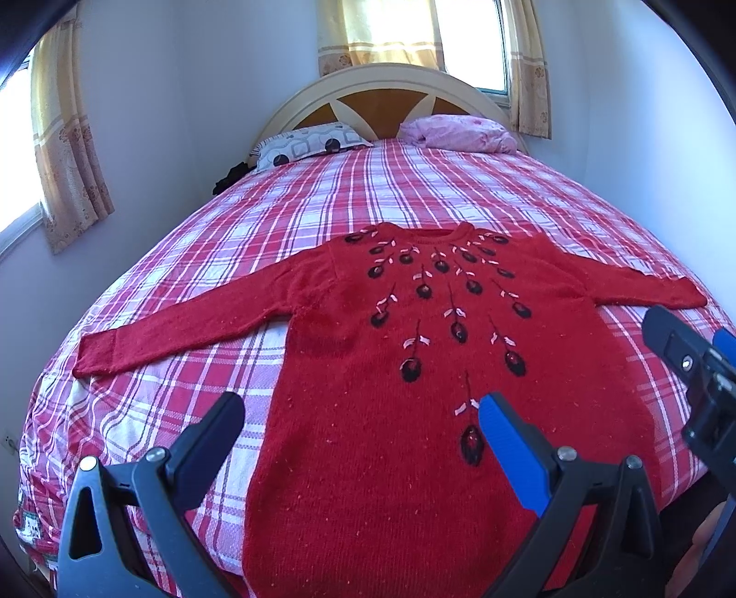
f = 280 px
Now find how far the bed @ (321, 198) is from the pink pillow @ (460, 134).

866 millimetres.

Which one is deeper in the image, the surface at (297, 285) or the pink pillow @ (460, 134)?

The pink pillow @ (460, 134).

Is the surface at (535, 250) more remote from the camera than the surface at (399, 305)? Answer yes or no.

Yes.

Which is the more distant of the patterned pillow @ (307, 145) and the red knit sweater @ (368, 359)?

The patterned pillow.

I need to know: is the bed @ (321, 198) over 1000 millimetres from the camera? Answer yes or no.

No.

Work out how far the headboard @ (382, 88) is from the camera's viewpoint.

1273 millimetres.

